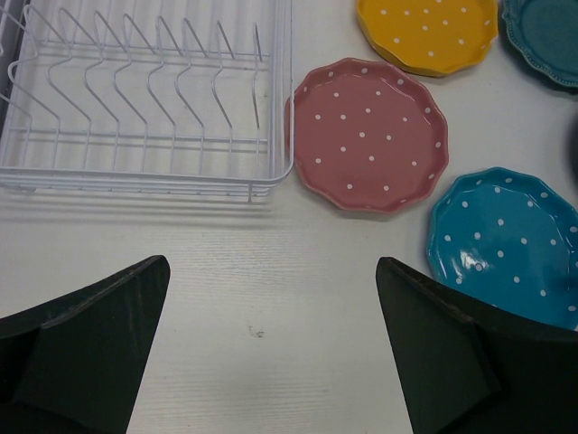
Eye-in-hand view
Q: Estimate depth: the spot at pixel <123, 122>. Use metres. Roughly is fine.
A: The distance from the camera to the spot at pixel <123, 122> is 0.40 metres.
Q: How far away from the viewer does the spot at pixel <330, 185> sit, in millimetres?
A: The spot at pixel <330, 185> is at a depth of 394 millimetres.
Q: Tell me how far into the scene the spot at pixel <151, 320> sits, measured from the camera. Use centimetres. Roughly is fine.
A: The depth of the spot at pixel <151, 320> is 13 centimetres.
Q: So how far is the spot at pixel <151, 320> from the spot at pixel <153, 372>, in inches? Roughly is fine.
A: The distance of the spot at pixel <151, 320> from the spot at pixel <153, 372> is about 10 inches.
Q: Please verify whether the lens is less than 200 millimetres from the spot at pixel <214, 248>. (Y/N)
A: N
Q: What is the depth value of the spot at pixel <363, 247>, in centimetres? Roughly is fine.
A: The camera is separated from the spot at pixel <363, 247> by 39 centimetres.
